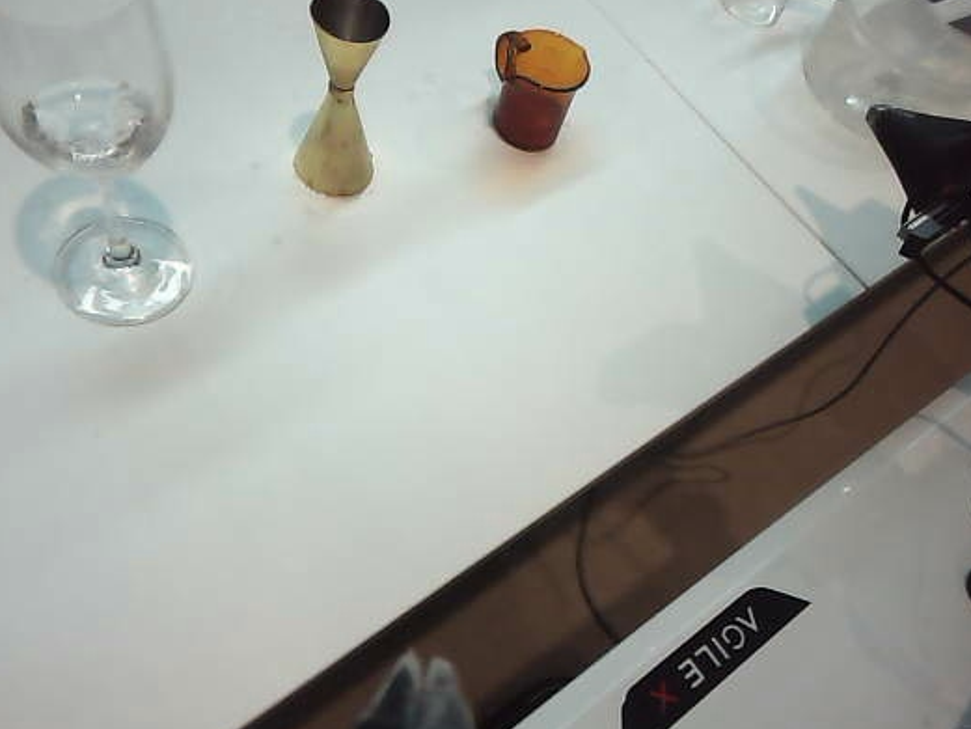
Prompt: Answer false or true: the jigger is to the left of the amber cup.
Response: True.

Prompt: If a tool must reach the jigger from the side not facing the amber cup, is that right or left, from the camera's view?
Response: Left.

